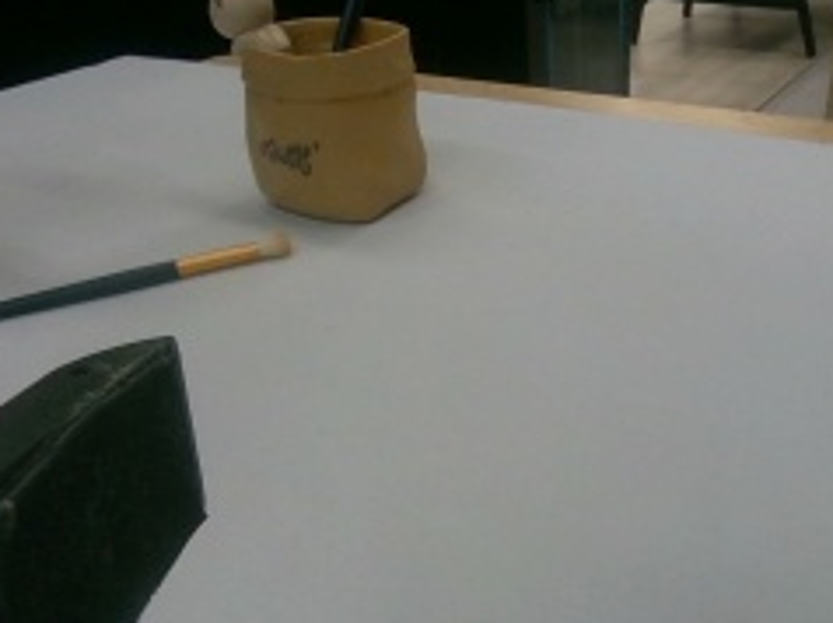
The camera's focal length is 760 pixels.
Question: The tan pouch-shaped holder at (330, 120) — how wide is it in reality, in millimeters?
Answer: 79 mm

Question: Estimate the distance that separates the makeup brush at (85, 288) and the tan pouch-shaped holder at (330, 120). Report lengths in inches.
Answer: 4.9 in

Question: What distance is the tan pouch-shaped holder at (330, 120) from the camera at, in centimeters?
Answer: 32.9 cm

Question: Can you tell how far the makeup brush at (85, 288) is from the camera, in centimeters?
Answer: 31.3 cm

